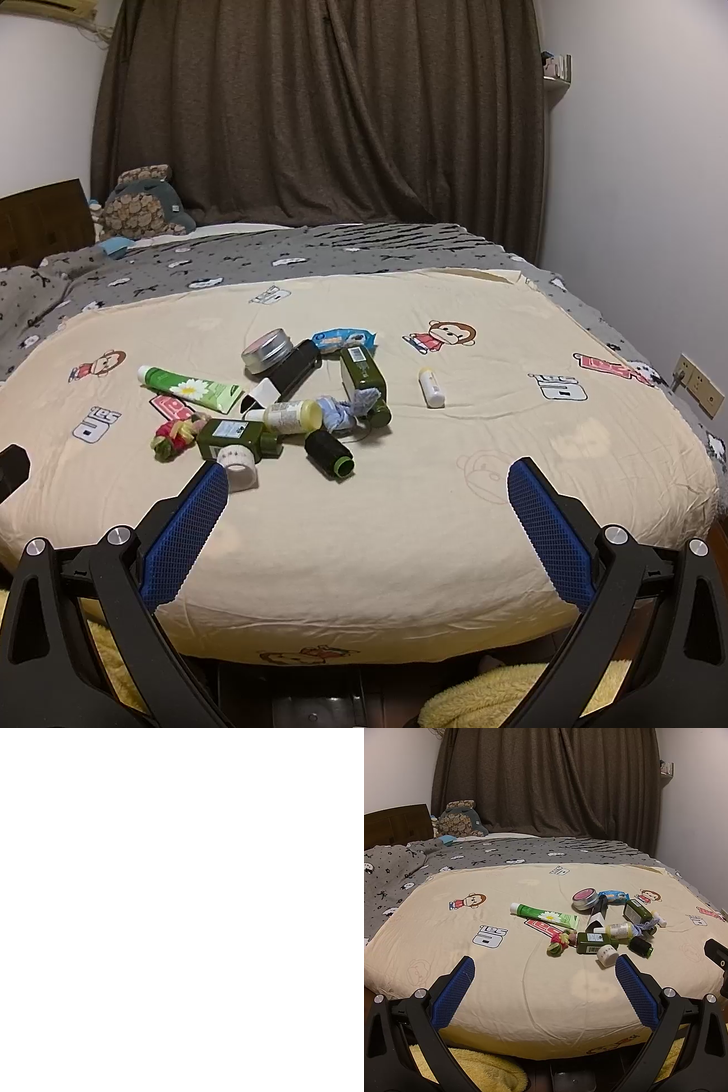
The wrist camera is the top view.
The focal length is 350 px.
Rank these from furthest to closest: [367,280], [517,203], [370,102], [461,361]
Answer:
[517,203]
[370,102]
[367,280]
[461,361]

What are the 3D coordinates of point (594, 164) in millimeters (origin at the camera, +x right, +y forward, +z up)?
(1103, 1167, 963)

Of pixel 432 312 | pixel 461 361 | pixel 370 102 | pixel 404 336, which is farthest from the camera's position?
pixel 370 102

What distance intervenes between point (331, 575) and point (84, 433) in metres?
0.347

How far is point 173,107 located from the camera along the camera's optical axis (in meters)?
1.239

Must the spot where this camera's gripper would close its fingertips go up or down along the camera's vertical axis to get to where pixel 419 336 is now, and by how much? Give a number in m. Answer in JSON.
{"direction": "up", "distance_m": 0.078}

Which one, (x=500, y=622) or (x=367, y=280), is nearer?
(x=500, y=622)

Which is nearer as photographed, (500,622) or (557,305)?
(500,622)

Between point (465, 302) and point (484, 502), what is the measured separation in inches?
17.27

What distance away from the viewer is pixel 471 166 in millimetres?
1521

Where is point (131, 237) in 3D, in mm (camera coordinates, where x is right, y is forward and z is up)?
(-1223, 1421, 666)

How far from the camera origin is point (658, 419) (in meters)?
0.313

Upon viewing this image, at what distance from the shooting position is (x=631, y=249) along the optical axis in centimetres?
108.1

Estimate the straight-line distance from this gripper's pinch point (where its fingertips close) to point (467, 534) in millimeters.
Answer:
163

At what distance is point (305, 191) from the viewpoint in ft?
4.912

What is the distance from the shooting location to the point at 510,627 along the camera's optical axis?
214mm

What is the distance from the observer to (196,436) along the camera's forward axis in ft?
0.981

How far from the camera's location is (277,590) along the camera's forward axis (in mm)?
215

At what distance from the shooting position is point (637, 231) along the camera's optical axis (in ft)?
3.333

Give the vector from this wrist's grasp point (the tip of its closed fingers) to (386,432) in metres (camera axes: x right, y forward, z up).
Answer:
(0.021, 0.209, -0.029)

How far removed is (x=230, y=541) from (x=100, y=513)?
14.7 cm

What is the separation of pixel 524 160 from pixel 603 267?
28.21 inches

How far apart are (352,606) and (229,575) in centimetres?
9.7

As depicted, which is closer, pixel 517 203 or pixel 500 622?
pixel 500 622

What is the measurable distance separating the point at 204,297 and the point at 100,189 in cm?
160.9

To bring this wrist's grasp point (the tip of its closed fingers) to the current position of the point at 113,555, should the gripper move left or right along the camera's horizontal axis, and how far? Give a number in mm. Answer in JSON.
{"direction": "left", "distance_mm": 58}

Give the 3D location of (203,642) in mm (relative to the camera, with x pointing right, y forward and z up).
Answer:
(-157, 225, -270)
